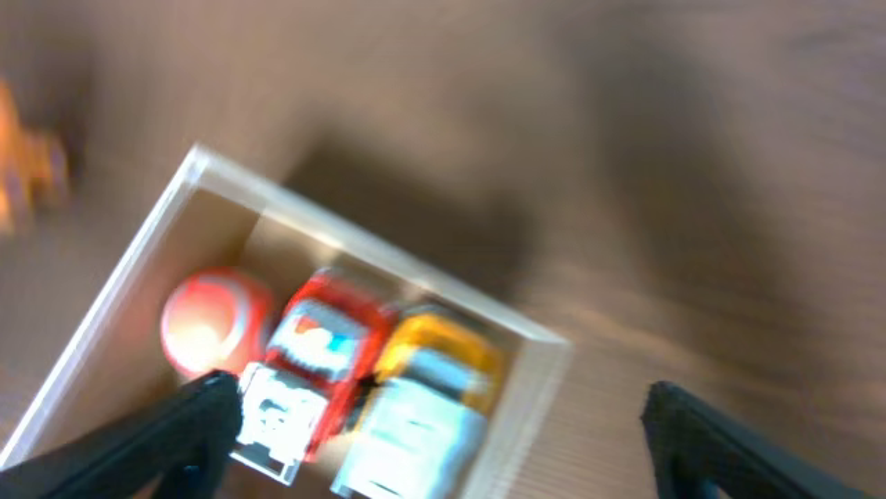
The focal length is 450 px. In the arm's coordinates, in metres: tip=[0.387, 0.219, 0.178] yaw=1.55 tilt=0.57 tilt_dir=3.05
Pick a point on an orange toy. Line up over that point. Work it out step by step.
Orange toy: pixel (32, 153)
Spot straight below the gripper: (428, 353)
Offset right in the picture ~ -0.234 m
Offset up in the picture ~ 0.109 m
Picture right, in the arm's axes = (cos(yaw), sin(yaw)) = (cos(1.55), sin(1.55)) = (0.021, 1.000)
Picture up, in the arm's axes = (-sin(yaw), cos(yaw)) = (-1.000, 0.021)
Move = offset right * picture right + offset up * picture up = -0.234 * (0.021, 1.000) + 0.109 * (-1.000, 0.021) = (-0.114, -0.232) m
Goal = tip + move = (0.387, 0.219) + (-0.114, -0.232) = (0.273, -0.013) m
Distance to move = sqrt((-0.114)**2 + (-0.232)**2) = 0.258 m
Lined up before moving (within 0.02 m)? 0.258 >= 0.02, so no
